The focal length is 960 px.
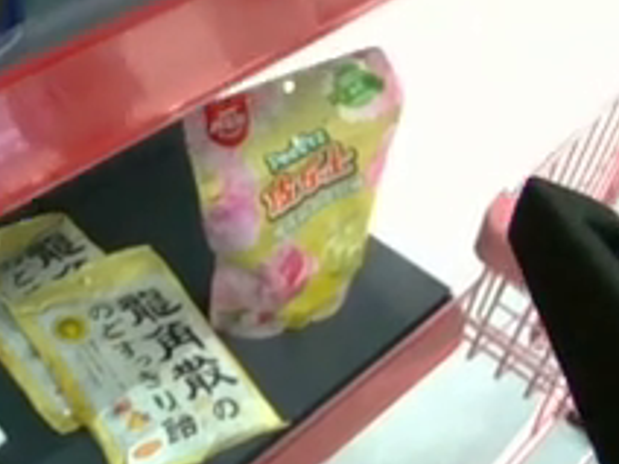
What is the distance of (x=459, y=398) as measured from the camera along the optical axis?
1.363 meters

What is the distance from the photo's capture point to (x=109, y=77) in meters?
0.313

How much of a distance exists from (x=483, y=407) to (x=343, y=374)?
66.1 centimetres

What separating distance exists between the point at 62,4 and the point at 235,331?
47.2 cm

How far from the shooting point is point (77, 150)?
0.308 meters

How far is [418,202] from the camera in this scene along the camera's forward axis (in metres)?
1.728

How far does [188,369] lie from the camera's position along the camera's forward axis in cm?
69.6

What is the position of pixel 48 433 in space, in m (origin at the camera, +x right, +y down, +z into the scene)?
(-0.181, 0.144, 0.658)

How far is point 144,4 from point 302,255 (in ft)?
1.382

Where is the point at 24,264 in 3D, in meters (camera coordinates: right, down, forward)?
(-0.225, 0.027, 0.747)

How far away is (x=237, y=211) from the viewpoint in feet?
2.225

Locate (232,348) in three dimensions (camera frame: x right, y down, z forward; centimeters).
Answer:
(-5.8, 9.0, 74.3)

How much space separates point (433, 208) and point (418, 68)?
39.7cm

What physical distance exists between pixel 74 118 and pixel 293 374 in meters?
0.458

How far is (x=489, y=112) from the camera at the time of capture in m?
1.944

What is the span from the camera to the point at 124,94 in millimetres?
319

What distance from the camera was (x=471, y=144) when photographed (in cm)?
186.5
